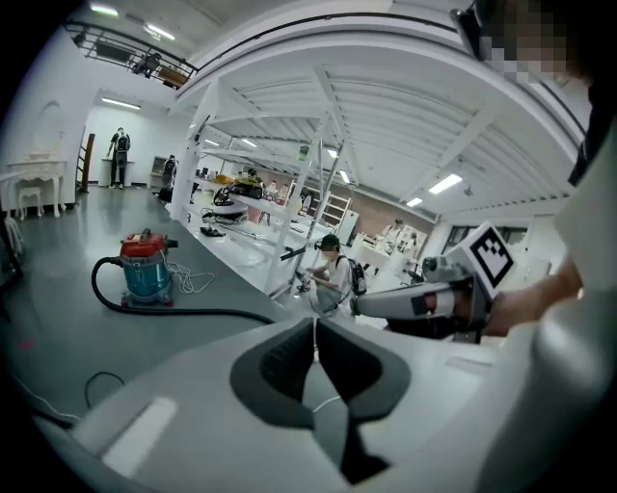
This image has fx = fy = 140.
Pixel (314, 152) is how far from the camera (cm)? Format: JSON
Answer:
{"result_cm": 98.3}
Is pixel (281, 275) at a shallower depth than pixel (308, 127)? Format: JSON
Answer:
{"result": false}
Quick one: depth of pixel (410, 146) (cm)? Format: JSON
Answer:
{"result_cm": 213.2}
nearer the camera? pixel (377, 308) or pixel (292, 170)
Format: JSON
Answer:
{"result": "pixel (377, 308)"}
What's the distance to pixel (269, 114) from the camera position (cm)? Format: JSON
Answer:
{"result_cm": 106.1}
